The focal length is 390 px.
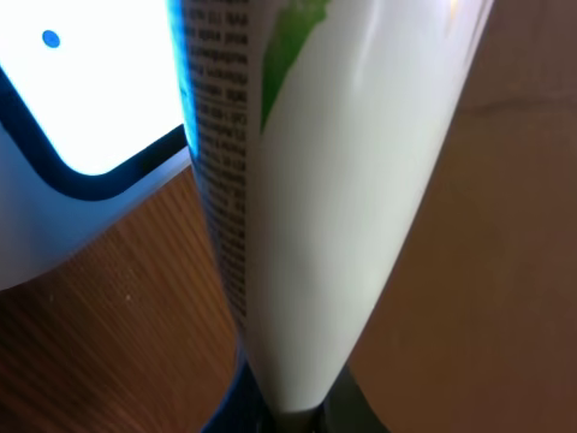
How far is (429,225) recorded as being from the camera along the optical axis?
10.24 inches

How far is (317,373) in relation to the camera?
0.213 feet

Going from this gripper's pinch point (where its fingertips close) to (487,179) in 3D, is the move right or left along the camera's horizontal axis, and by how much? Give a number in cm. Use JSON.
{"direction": "right", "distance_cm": 12.0}

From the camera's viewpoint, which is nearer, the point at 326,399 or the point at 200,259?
the point at 326,399

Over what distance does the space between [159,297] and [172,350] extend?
0.032m

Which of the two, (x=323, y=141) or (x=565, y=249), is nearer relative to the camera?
(x=323, y=141)

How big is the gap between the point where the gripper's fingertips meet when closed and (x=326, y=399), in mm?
32

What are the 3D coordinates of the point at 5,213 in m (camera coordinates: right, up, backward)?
(-0.061, 0.001, -0.084)

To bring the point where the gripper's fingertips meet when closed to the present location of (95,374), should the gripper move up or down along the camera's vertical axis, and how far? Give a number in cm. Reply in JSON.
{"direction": "down", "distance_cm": 3.4}

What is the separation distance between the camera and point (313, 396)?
0.218ft

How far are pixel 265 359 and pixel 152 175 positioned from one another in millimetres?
67

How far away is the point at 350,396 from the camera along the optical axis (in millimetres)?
64

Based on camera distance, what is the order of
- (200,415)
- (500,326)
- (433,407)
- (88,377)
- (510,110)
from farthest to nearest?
(433,407) → (500,326) → (200,415) → (510,110) → (88,377)

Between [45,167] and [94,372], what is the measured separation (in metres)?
0.117

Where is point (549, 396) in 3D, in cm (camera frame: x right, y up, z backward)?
(21.4, -14.7, -31.4)

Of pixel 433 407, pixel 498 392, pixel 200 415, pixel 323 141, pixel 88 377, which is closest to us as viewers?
pixel 323 141

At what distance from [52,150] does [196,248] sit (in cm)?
16.3

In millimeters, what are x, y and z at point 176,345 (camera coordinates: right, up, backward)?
(-63, -73, -219)

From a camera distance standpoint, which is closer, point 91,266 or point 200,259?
point 91,266

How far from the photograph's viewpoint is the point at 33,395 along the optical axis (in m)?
0.142

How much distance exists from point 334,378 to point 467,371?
30.9 cm

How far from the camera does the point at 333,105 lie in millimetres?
49

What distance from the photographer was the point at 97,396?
0.168 m

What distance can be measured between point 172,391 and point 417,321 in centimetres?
19.2

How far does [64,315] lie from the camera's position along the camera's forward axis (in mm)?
156

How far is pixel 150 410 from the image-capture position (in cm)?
19.8

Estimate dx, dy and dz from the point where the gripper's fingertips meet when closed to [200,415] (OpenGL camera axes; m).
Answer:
(-0.054, -0.086, -0.141)
